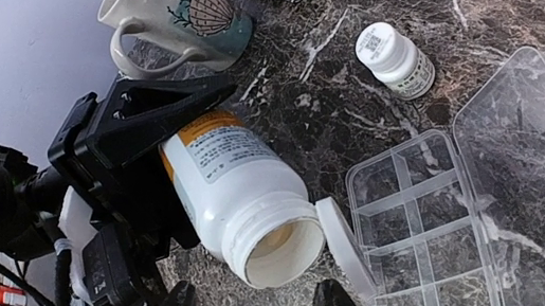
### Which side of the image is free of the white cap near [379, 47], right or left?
Left.

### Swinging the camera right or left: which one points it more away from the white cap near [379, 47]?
Left.

